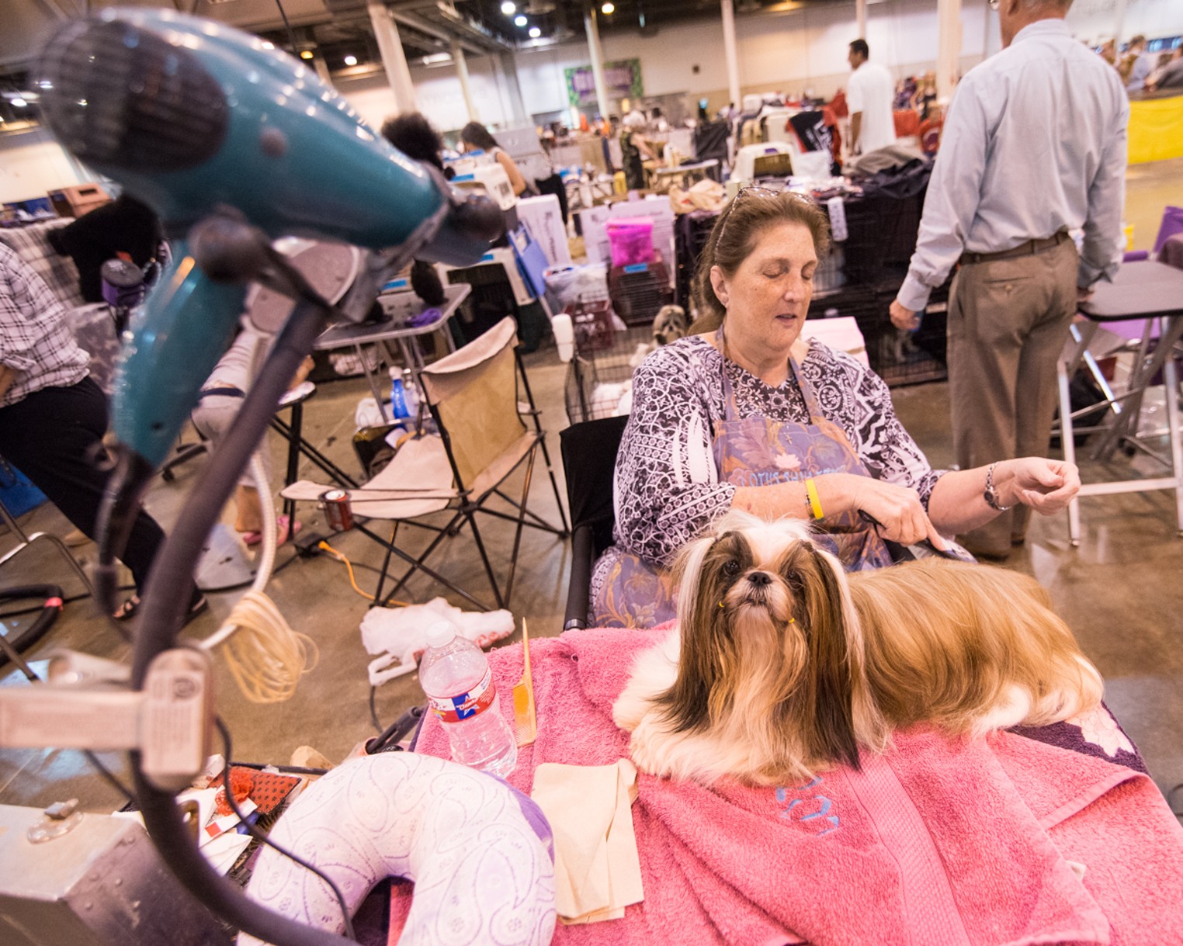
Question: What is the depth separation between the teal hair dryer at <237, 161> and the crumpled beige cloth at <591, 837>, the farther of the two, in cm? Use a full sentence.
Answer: Depth-wise, the crumpled beige cloth at <591, 837> exceeds the teal hair dryer at <237, 161> by 34.9 cm.

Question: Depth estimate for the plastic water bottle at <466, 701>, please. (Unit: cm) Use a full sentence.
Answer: From the viewpoint of this photo, the plastic water bottle at <466, 701> is 82.4 cm away.

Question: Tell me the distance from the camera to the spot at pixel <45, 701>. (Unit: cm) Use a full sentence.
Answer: The distance from the camera to the spot at pixel <45, 701> is 36.4 cm.

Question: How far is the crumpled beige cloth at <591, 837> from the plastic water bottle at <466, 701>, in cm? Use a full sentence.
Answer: distance from the crumpled beige cloth at <591, 837> to the plastic water bottle at <466, 701> is roughly 19.6 cm

